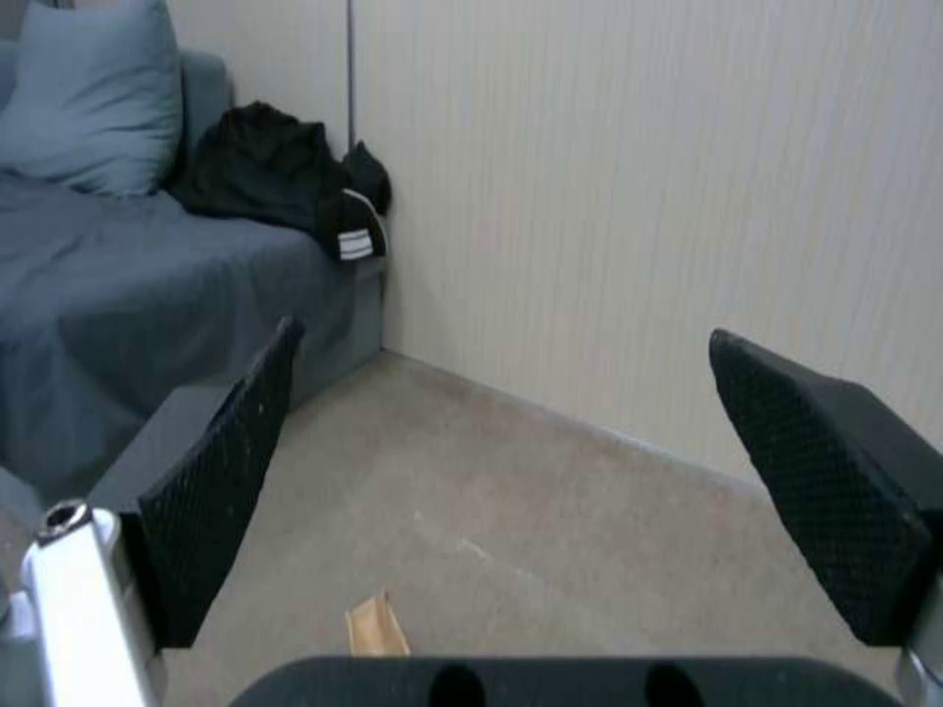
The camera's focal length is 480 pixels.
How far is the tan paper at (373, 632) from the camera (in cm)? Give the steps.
Physical size: about 5.6 cm
Opposite edges: (350, 643), (397, 622)
Apparent size = sqrt((397 - 350)^2 + (643 - 622)^2) = 51 px
Depth = focal length * physical size / apparent size = 480 * 5.6 / 51 = 52.7 cm
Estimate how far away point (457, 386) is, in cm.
114.5
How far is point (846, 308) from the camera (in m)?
0.762
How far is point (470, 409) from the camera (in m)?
1.064
